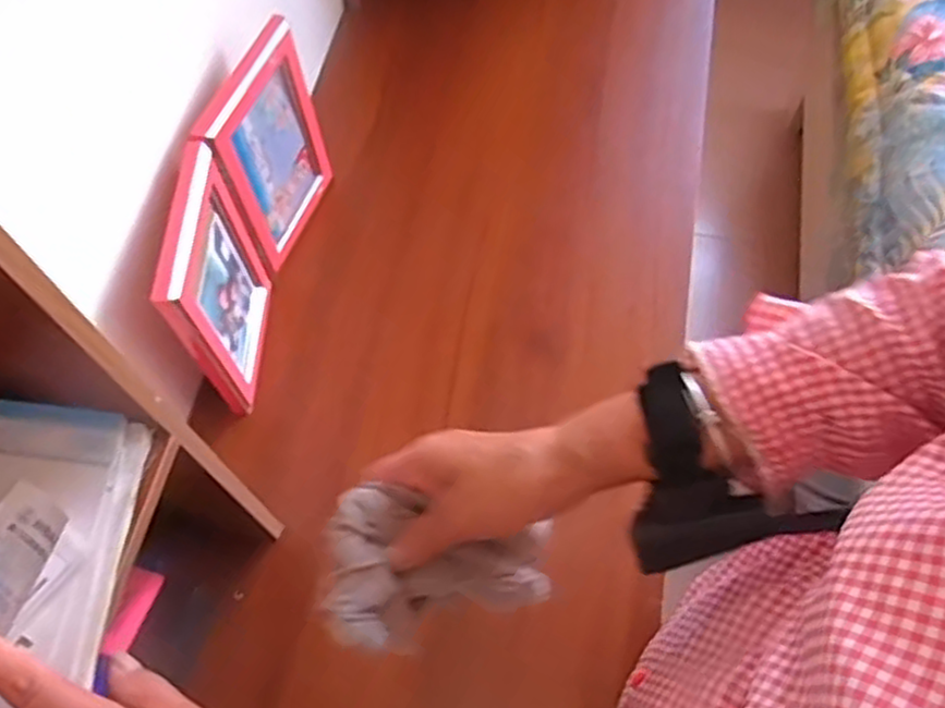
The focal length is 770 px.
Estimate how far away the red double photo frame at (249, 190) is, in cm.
69.1
